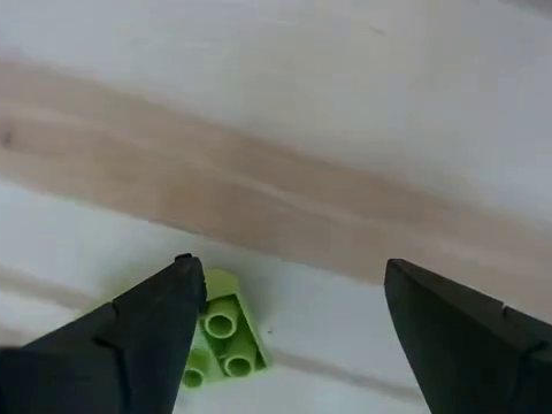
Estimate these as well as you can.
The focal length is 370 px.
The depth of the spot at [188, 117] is 11 cm.
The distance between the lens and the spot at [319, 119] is 11 cm.
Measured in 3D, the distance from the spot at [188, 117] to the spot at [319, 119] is 4 cm.
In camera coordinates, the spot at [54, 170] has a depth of 12 cm.
